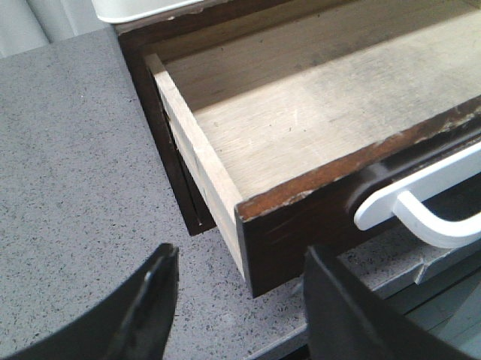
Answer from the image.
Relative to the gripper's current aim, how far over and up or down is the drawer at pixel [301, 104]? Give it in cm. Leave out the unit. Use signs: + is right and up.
5.0, 1.5

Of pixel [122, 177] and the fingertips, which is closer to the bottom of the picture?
the fingertips

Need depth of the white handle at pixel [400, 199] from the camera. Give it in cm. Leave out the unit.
17.1

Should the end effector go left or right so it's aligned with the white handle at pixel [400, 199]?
right

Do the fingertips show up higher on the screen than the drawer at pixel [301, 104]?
no

